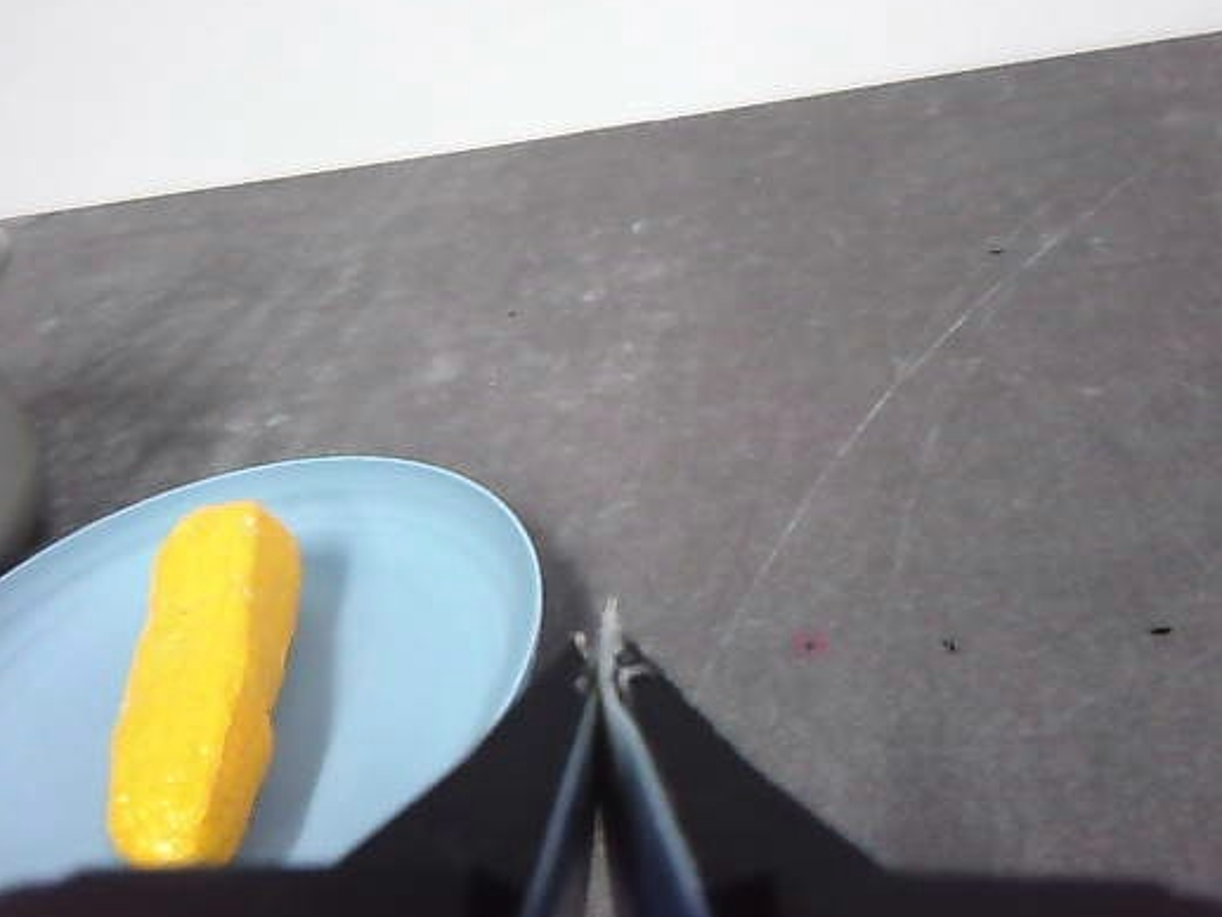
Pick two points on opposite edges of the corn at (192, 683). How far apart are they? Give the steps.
Physical size ≈ 4.0 cm
Opposite edges: (130, 668), (275, 703)
Size in pixels = √((275 - 130)² + (703 - 668)²) = 149 px
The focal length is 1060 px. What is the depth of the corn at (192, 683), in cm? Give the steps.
Depth = focal length × physical size / size in pixels = 1060 × 4.0 / 149 = 28.5 cm
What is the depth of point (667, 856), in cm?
8.4
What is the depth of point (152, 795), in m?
0.248
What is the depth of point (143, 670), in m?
0.285
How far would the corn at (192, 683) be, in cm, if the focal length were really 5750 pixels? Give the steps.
Depth = focal length × physical size / size in pixels = 5750 × 4.0 / 149 = 154.4 cm
